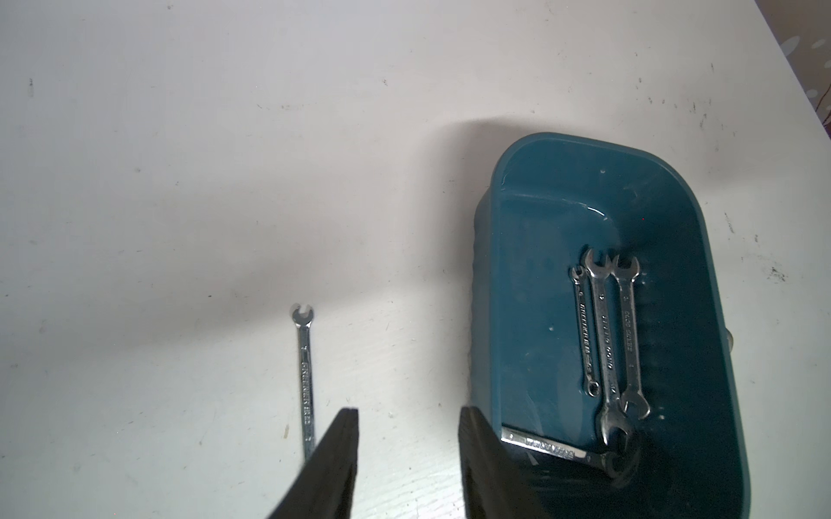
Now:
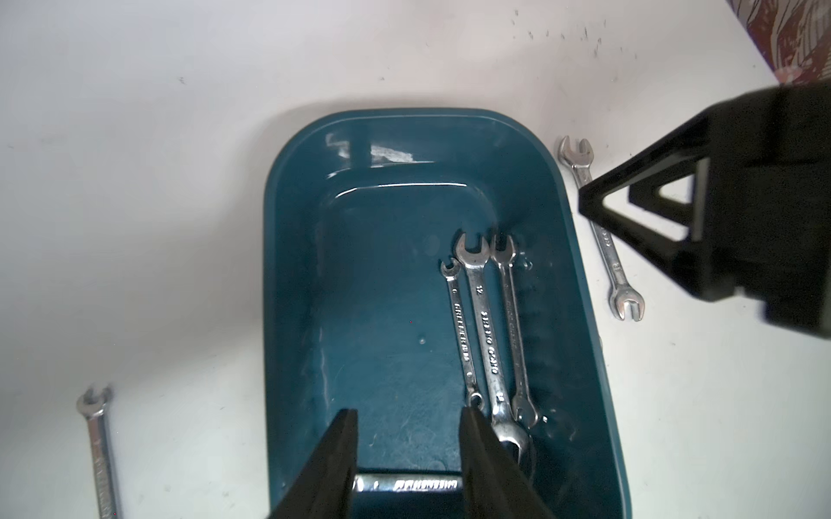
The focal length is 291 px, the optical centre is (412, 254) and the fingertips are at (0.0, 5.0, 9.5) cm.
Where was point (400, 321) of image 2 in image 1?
[534, 308]
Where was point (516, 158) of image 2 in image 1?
[658, 194]
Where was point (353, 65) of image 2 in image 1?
[511, 96]
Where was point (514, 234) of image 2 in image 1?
[638, 256]
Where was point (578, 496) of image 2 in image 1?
[687, 482]
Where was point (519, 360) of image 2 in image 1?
[633, 361]
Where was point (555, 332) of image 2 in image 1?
[672, 342]
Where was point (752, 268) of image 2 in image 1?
out of view
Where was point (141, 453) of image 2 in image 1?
[330, 366]
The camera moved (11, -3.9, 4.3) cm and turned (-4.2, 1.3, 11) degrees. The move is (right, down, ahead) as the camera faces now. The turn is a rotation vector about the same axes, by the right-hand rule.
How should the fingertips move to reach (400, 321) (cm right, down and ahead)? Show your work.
In image 1: (534, 308)
Lens distortion: small
With the camera's turn undone = (534, 308) rotated by (4.2, -1.3, -11) degrees = (531, 263)
Parallax in x = 531 - 400 = 131 px
Pixels from centre = 531 - 412 = 119 px
Depth = (focal length · move right - pixels from centre · move ahead) / parallax = (291 · 11 - 119 · 4.3) / 131 = (3201 - 511.7) / 131 = 2689.3 / 131 = 20.5 cm
Right of the camera ≈ -0.8 cm
Down from the camera ≈ 4.4 cm
Offset = (right, down, depth) - fingertips = (-0.8, 4.4, 20.5) - (0.0, 5.0, 9.5) = (-0.8, -0.6, 11.0) cm
Would closing now pinch that exact spot? no
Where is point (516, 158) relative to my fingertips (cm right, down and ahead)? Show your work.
In image 1: (658, 194)
Lens distortion: small
With the camera's turn undone = (658, 194) rotated by (4.2, -1.3, -11) degrees = (635, 127)
Parallax in x = 635 - 516 = 119 px
Pixels from centre = 635 - 412 = 223 px
Depth = (focal length · move right - pixels from centre · move ahead) / parallax = (291 · 11 - 223 · 4.3) / 119 = (3201 - 958.9) / 119 = 2242.1 / 119 = 18.8 cm
Right of the camera ≈ 6.8 cm
Down from the camera ≈ -5.8 cm
Offset = (right, down, depth) - fingertips = (6.8, -5.8, 18.8) - (0.0, 5.0, 9.5) = (6.8, -10.8, 9.3) cm
Would closing now pinch that exact spot? no
